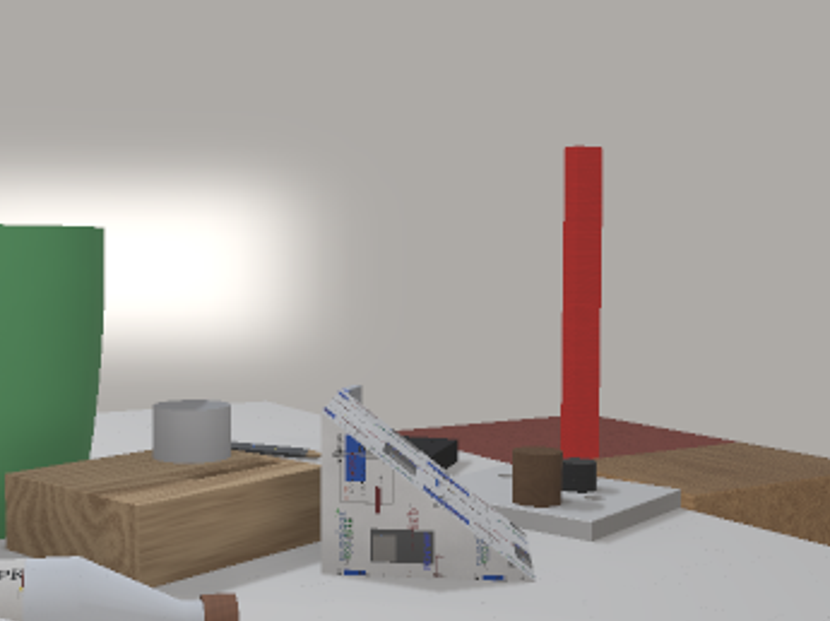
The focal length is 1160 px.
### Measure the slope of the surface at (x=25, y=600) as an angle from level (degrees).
42

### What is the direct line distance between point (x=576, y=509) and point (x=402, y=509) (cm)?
16.7

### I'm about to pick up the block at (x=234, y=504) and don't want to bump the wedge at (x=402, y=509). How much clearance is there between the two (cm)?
0.5

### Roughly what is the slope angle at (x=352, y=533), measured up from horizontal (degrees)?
90

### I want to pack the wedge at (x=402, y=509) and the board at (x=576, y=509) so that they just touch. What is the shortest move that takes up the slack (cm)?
0.9

